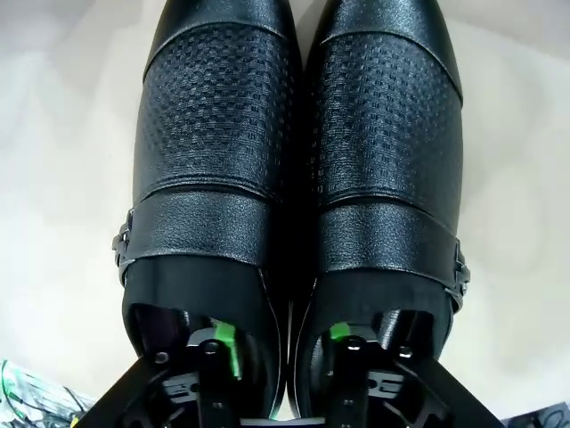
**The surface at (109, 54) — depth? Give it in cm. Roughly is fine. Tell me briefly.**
16 cm from the camera.

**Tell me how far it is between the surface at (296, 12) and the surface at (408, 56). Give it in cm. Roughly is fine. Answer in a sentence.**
It's about 8 cm.

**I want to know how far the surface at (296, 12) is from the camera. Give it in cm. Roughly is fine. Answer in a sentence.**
The camera is 15 cm from the surface at (296, 12).

